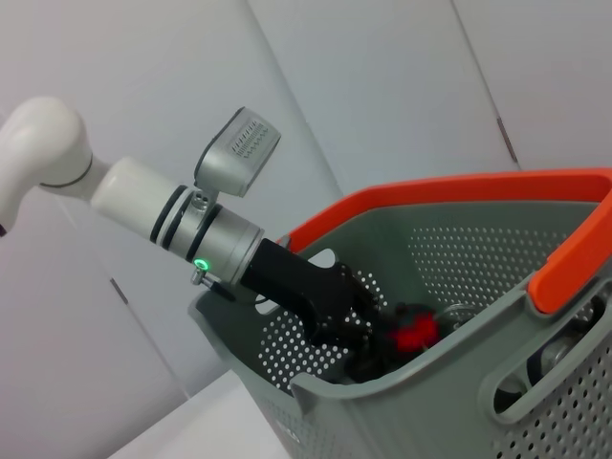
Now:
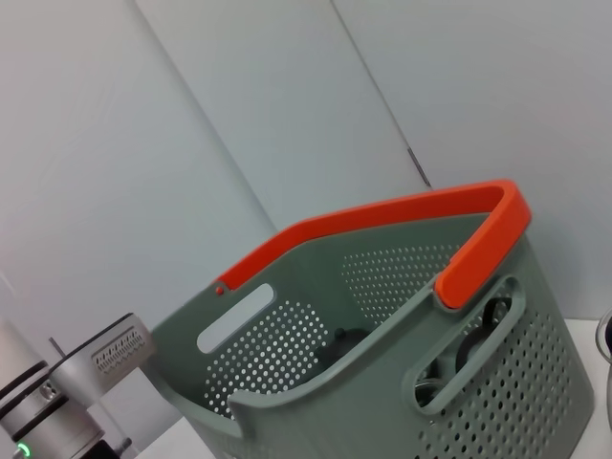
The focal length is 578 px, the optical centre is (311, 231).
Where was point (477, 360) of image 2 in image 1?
[562, 370]
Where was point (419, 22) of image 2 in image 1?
out of view
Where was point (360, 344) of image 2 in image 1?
[439, 344]
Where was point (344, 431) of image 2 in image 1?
[412, 433]
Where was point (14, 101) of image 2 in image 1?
[88, 38]
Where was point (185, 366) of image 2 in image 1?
[241, 325]
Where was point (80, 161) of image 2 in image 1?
[149, 104]
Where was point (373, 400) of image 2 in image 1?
[446, 403]
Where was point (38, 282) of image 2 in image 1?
[103, 223]
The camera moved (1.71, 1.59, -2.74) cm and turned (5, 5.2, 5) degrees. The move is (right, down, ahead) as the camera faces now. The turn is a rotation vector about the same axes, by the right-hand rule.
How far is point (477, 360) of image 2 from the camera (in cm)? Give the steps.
Same point in image 1: (562, 370)
Lens distortion: small
Without the rotation = (562, 370) rotated by (-5, -5.2, -5) degrees = (520, 398)
Shift in x = 520 - 477 = 43 px
Pixels from centre = 520 - 311 = 209 px
Depth = (focal length * move right - pixels from centre * move ahead) / shift = (578 * 1.71 - 209 * (-2.74)) / 43 = (988.38 - (-572.66)) / 43 = 1561.04 / 43 = 36.3 cm
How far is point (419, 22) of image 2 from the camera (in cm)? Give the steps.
Same point in image 1: out of view, so can't triangulate
Depth by eye ~ 48.5 cm
